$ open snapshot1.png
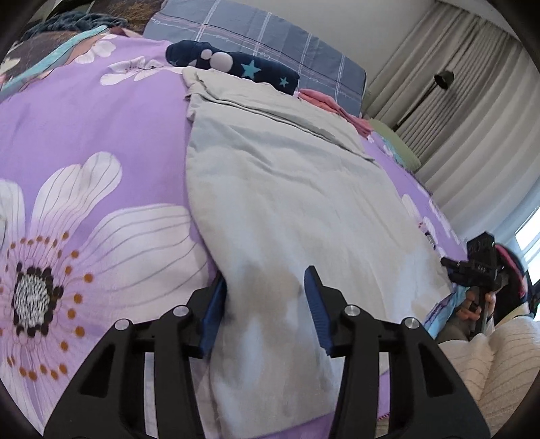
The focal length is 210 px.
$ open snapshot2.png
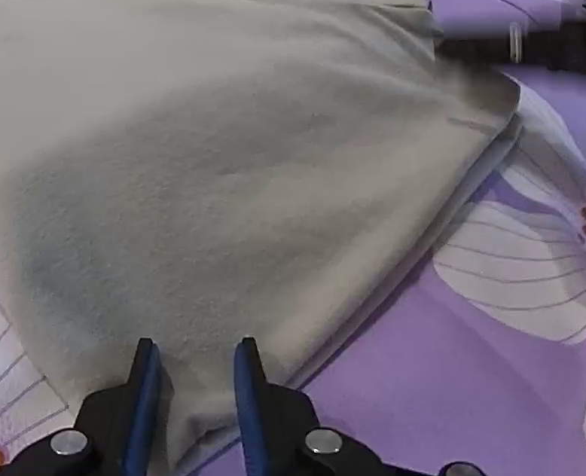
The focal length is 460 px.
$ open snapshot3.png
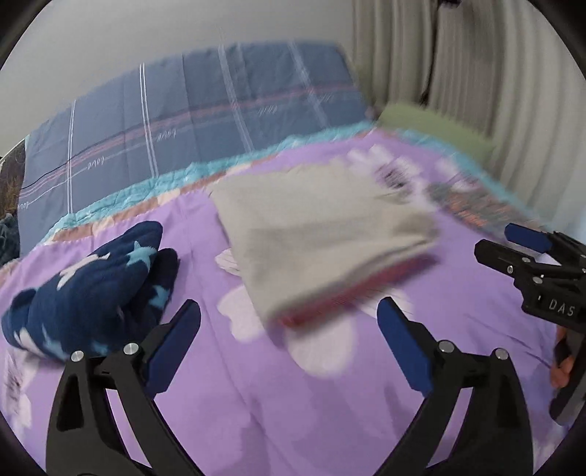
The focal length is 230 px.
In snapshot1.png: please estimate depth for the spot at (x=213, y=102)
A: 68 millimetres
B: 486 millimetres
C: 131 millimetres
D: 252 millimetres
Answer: D
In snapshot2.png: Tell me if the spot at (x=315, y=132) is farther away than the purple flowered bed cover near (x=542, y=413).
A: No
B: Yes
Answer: B
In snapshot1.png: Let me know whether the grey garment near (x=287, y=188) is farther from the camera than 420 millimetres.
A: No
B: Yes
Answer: A
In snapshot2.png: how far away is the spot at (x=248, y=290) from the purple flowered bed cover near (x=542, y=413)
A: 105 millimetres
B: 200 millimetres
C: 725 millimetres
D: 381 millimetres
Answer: A
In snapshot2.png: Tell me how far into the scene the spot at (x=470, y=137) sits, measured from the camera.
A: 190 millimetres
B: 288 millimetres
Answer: A
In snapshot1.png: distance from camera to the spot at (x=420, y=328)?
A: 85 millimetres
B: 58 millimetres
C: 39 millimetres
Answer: B
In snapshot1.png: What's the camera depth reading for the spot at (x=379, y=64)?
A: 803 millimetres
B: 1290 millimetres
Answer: B
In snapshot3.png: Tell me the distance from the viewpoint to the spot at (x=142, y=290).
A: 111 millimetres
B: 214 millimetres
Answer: B
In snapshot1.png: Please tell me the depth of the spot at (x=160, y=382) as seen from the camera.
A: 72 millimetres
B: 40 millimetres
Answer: B
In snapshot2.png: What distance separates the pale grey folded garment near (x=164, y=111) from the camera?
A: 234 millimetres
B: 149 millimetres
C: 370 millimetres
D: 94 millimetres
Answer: B
